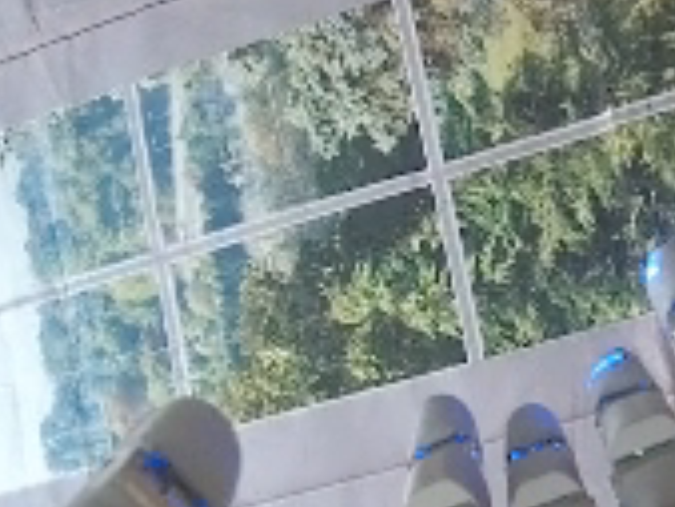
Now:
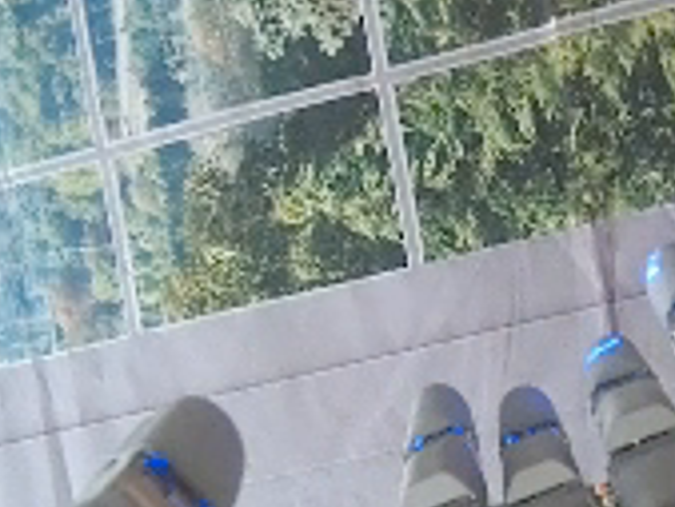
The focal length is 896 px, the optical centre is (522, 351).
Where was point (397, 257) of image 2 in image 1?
[456, 353]
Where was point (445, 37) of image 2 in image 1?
[499, 131]
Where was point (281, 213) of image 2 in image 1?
[338, 312]
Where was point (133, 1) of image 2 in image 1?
[190, 109]
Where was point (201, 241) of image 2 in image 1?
[257, 343]
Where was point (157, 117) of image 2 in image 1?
[213, 221]
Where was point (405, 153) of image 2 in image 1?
[461, 248]
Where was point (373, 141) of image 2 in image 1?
[429, 237]
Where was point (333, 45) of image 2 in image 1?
[388, 144]
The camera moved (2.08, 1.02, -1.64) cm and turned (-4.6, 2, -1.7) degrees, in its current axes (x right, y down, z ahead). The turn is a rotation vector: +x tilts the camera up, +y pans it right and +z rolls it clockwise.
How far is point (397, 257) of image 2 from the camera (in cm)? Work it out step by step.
Match in image 1: (456, 353)
Lens distortion: small, but non-square pixels can throw off triangulation
Depth by eye ≈ 59.0 cm
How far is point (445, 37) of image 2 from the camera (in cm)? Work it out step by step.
Match in image 1: (499, 131)
Lens distortion: small, but non-square pixels can throw off triangulation
Depth by eye ≈ 58.7 cm
